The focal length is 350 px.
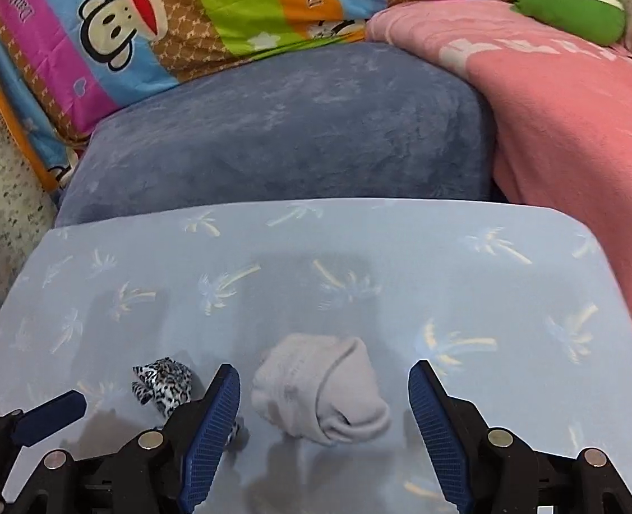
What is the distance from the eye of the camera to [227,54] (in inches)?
25.76

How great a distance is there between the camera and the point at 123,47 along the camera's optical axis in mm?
544

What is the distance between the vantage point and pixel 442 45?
0.50 meters

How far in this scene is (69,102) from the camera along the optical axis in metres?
0.57

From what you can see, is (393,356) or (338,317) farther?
(338,317)

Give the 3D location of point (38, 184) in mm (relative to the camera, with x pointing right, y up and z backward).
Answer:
(-641, 185, -605)

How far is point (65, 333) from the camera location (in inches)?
10.25

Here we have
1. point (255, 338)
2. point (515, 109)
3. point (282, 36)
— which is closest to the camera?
point (255, 338)

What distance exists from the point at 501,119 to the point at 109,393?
56.5 centimetres

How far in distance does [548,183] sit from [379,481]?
1.296 ft

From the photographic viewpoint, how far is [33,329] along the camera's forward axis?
0.27m

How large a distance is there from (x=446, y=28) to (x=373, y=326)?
61.8 cm

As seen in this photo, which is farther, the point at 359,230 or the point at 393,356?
the point at 359,230

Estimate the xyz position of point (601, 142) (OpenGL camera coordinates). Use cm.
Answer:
(29.8, 13.0, -26.0)

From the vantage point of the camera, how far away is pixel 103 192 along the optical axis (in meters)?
0.42

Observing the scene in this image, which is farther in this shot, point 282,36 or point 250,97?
point 282,36

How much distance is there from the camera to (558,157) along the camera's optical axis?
0.33 m

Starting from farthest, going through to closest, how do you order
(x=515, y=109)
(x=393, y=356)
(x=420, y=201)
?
(x=515, y=109)
(x=420, y=201)
(x=393, y=356)

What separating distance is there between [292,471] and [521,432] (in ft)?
0.43

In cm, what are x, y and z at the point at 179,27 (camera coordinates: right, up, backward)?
(-28.2, 47.9, -56.4)

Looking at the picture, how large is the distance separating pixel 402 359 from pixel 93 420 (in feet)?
0.73

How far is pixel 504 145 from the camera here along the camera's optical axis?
0.46 m

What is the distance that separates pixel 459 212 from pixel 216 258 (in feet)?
0.67
